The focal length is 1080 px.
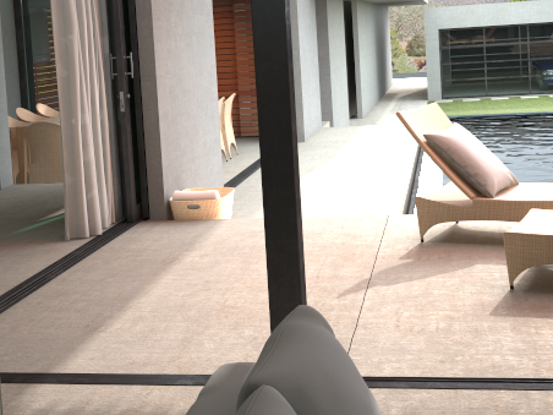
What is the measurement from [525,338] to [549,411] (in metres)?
0.95

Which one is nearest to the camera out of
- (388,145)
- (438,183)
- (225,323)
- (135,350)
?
(135,350)

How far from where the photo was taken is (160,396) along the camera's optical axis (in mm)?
4189

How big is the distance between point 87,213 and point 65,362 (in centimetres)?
297

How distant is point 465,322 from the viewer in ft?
16.7

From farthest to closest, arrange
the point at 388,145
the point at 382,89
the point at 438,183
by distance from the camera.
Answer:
the point at 382,89 > the point at 388,145 > the point at 438,183

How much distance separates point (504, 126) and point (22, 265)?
11.5 m

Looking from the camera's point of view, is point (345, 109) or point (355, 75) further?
point (355, 75)

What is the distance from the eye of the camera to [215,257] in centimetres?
679

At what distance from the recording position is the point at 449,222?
7584 mm

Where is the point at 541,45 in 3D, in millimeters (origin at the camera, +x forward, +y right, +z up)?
(32297, 7775, 4779)

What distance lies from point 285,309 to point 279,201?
0.40 m

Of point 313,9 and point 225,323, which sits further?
point 313,9

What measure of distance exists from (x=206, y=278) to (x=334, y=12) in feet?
52.0

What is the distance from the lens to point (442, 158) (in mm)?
6900

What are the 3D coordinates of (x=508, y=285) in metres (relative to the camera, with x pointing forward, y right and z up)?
(5.73, 1.19, -0.39)

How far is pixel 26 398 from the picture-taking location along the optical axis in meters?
4.22

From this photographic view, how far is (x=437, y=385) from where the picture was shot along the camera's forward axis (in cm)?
418

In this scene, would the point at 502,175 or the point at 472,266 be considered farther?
the point at 502,175

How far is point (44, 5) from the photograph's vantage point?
17.4m

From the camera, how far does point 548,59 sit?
32.3 metres

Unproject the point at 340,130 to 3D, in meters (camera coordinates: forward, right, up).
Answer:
(17.83, 1.05, 1.27)

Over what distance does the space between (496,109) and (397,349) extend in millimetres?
24051
